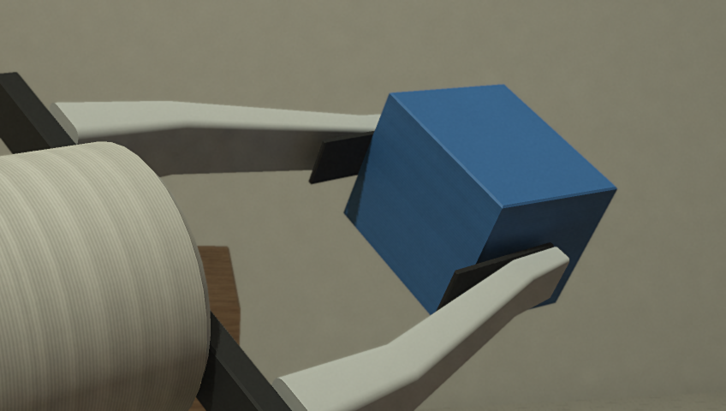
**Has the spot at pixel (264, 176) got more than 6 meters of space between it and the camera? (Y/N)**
N.

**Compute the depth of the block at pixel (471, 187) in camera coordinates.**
The block at pixel (471, 187) sits about 0.27 meters away.

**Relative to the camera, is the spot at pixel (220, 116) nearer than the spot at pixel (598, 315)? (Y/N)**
Y.

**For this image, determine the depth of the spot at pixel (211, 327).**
Depth: 0.22 meters.

